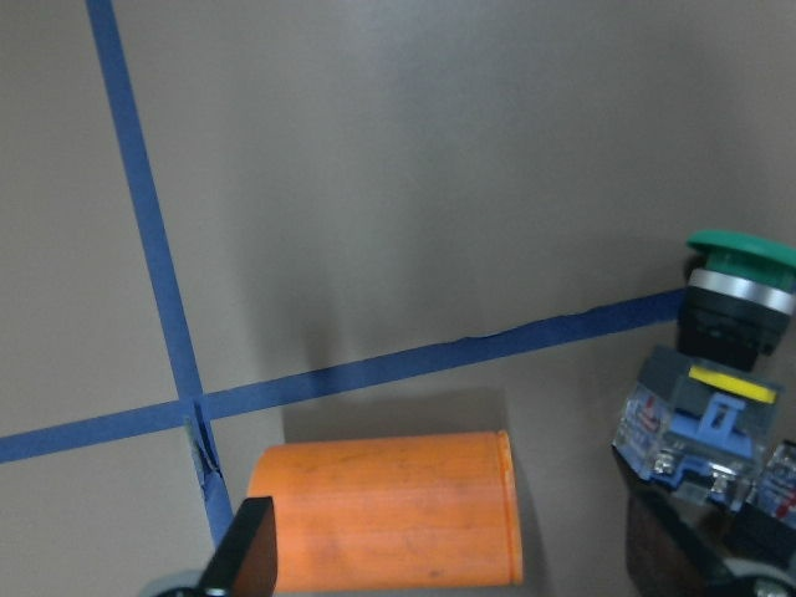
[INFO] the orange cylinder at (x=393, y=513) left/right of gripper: Left.
